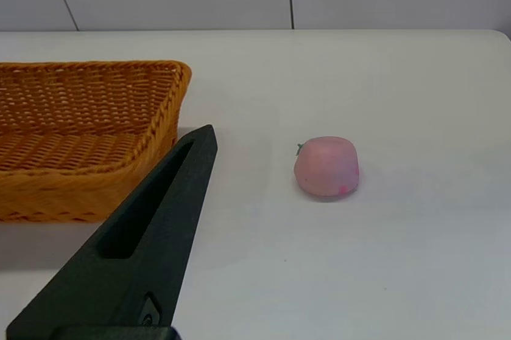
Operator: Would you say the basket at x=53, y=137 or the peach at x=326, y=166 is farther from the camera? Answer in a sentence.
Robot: For the basket at x=53, y=137 versus the peach at x=326, y=166, the deeper object is the basket.
